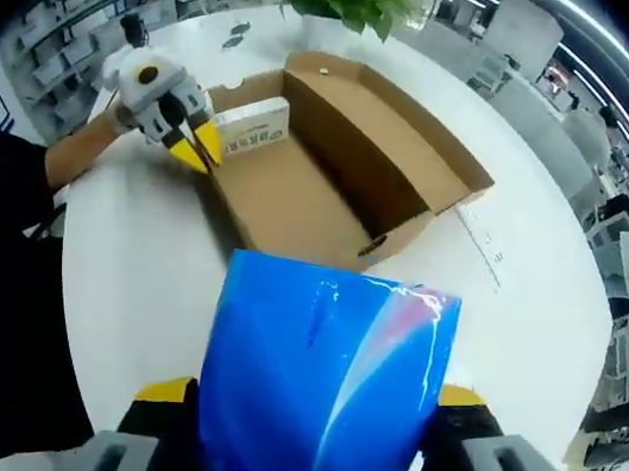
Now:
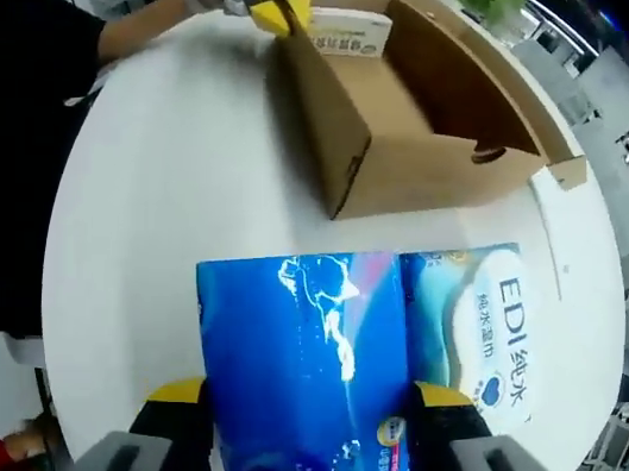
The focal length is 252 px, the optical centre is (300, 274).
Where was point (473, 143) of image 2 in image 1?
[356, 252]
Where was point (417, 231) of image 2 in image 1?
hidden
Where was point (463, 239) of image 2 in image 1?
hidden
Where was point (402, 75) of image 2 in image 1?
[309, 149]
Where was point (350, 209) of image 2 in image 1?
hidden
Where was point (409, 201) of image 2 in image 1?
hidden
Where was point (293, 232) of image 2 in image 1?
hidden
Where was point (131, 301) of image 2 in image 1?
hidden
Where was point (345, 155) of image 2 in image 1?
hidden
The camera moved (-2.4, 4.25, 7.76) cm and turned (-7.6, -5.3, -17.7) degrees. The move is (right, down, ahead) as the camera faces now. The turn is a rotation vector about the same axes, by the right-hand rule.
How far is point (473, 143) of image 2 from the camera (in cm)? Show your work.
In image 1: (356, 252)
Lens distortion: too large to triangulate
Depth ≈ 9.0 cm
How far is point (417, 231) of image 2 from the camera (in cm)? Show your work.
In image 1: hidden, so can't triangulate
Depth ≈ 18.4 cm
